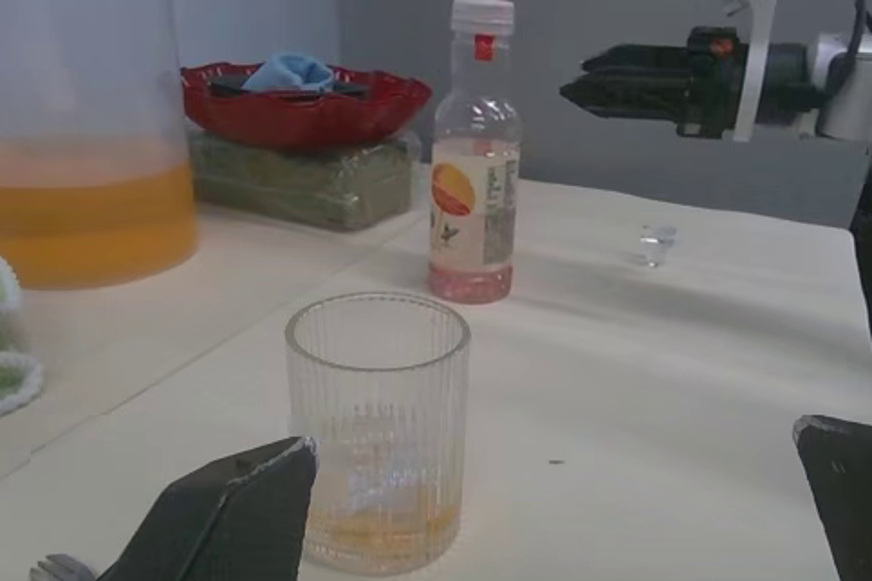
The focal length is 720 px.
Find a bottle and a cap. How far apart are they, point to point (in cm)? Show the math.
Bottle: pixel (479, 125), depth ≈ 46.3 cm
Cap: pixel (475, 15), depth ≈ 44.2 cm
Gap across the image ≈ 6.2 cm
Depth gap = 46.3 − 44.2 = 2.1 cm
Total distance = √(gap across the image² + depth gap²) = √(6.2² + 2.1²) = 6.5 cm
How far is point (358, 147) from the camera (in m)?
0.62
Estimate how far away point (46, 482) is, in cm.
32.0
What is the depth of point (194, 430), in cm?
36.1
